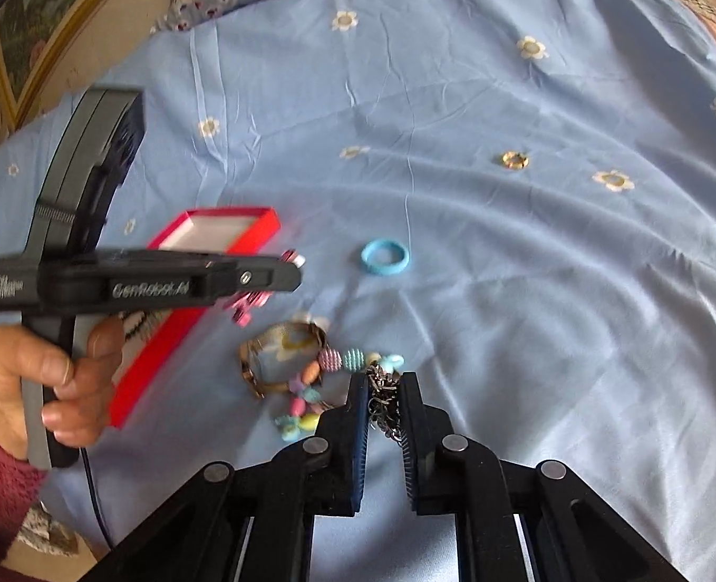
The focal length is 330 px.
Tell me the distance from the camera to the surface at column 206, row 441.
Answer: The distance between the lens and the surface at column 206, row 441 is 17.3 cm.
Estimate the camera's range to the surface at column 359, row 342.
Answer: Looking through the camera, the surface at column 359, row 342 is about 20.3 cm away.
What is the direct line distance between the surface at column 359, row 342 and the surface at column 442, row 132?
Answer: The segment joining the surface at column 359, row 342 and the surface at column 442, row 132 has a length of 32.6 cm.
